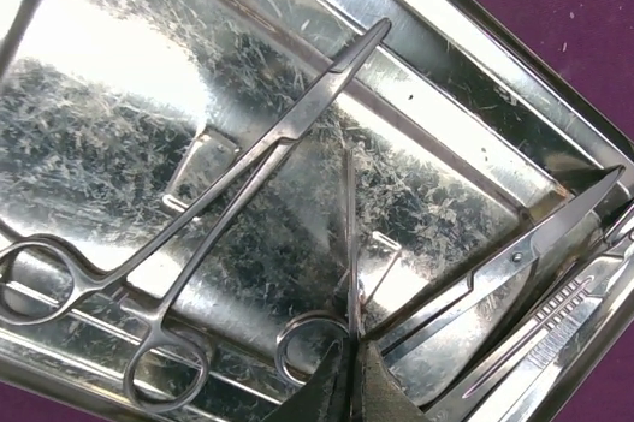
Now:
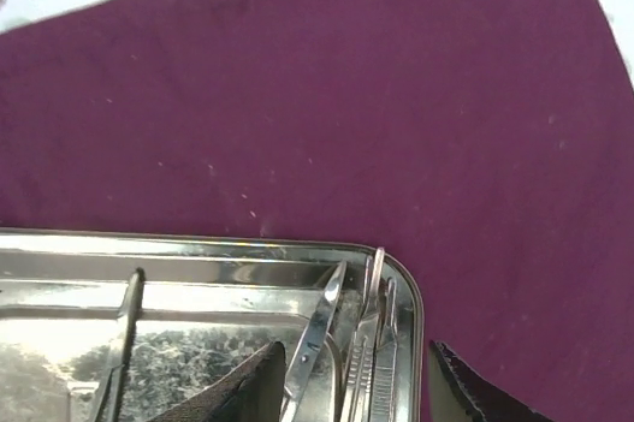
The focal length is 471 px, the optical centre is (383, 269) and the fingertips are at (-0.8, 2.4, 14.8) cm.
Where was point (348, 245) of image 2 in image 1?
out of view
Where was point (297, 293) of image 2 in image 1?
[540, 179]
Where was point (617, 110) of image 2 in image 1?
out of view
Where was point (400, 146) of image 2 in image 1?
out of view
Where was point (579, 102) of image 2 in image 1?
out of view
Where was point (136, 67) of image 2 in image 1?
out of view
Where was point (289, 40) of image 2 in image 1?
out of view
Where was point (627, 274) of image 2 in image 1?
out of view
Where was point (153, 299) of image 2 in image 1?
[380, 75]
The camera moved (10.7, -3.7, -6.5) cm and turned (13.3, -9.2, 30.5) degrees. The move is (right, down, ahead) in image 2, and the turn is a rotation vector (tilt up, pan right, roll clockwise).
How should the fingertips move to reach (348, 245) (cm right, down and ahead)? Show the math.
In image 1: out of view, so can't triangulate
Estimated depth ≈ 22.0 cm
Right of the camera = (x - centre x) * depth / focal length = (348 - 383) * 22.0 / 471 = -1.6 cm
Down from the camera = (y - centre y) * depth / focal length = (245 - 269) * 22.0 / 471 = -1.1 cm
From the fingertips = (right, down, depth) - fingertips = (-1.6, -1.1, 22.0) - (-0.8, 2.4, 14.8) = (-0.8, -3.5, 7.2) cm
Between the fingers? no
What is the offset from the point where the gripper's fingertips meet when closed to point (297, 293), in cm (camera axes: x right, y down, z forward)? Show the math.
In image 1: (540, 179)
Lens distortion: small
Corrected for the turn = (540, 179) rotated by (-13.3, 9.2, -30.5) degrees = (576, 194)
Parallax in x = 576 - 297 = 279 px
Pixels from centre = 576 - 383 = 193 px
Depth = (focal length * move right - pixels from centre * move ahead) / parallax = (471 * 10.7 - 193 * (-6.5)) / 279 = (5039.7 - (-1254.5)) / 279 = 6294.2 / 279 = 22.6 cm
Right of the camera = (x - centre x) * depth / focal length = (297 - 383) * 22.6 / 471 = -4.1 cm
Down from the camera = (y - centre y) * depth / focal length = (293 - 269) * 22.6 / 471 = 1.2 cm
From the fingertips = (right, down, depth) - fingertips = (-4.1, 1.2, 22.6) - (-0.8, 2.4, 14.8) = (-3.3, -1.2, 7.8) cm
Between the fingers? no
